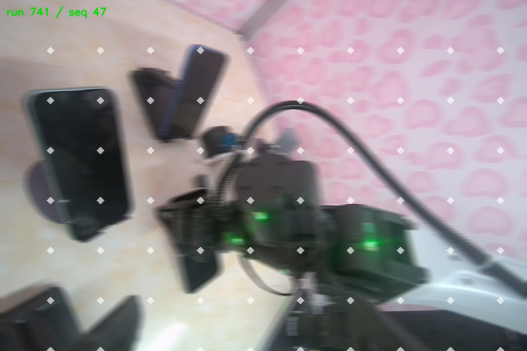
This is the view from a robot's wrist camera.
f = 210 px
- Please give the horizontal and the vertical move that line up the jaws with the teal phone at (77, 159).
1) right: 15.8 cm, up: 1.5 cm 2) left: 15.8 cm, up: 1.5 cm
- 2)
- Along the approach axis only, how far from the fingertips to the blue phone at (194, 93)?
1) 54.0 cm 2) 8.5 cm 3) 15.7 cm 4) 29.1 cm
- 4)
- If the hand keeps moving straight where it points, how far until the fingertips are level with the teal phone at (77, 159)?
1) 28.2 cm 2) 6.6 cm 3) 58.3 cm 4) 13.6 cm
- 4)
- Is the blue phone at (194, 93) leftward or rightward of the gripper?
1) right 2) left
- 2)
